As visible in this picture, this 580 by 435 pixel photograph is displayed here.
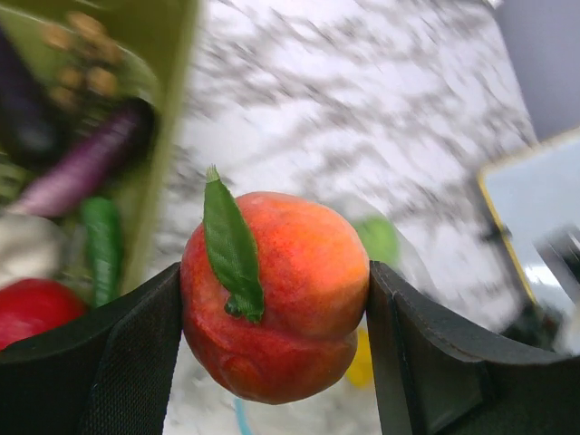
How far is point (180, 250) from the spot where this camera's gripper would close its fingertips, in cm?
27.4

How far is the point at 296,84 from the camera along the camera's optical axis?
0.52 m

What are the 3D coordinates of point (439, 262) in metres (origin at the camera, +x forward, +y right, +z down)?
(0.520, 0.200, 0.060)

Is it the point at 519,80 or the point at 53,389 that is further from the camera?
the point at 519,80

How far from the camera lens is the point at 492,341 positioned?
0.08 metres

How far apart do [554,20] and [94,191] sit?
78.6 cm

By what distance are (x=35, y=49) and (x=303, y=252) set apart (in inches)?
15.70

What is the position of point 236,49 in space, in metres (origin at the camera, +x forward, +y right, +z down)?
(0.496, -0.067, -0.211)

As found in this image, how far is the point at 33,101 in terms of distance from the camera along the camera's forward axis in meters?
0.31

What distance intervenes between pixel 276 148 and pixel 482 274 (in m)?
0.34

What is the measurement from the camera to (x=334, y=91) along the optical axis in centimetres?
53.6

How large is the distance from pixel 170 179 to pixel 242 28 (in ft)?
0.76

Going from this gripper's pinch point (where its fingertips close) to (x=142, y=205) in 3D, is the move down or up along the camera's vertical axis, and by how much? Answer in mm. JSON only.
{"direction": "up", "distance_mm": 32}

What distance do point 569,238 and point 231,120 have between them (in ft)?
1.16

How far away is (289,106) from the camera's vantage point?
19.71 inches

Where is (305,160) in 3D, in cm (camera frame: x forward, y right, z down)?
(48.6, 2.0, -7.0)

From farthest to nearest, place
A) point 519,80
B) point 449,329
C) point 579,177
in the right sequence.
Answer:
point 519,80, point 579,177, point 449,329

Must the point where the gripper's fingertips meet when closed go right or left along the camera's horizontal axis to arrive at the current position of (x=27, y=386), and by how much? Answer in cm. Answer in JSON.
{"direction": "left", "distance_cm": 3.3}

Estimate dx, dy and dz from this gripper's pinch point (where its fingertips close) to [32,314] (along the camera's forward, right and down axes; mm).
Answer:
(113, -168, 44)

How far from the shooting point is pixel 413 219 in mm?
523

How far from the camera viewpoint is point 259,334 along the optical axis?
0.12 m

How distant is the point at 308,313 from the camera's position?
0.378 feet

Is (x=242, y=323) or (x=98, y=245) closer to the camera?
(x=242, y=323)

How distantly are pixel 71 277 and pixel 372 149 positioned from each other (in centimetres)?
38.5

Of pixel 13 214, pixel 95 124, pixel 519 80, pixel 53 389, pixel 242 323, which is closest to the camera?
pixel 53 389

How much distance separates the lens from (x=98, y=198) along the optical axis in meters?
0.34

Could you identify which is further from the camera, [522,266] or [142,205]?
[522,266]
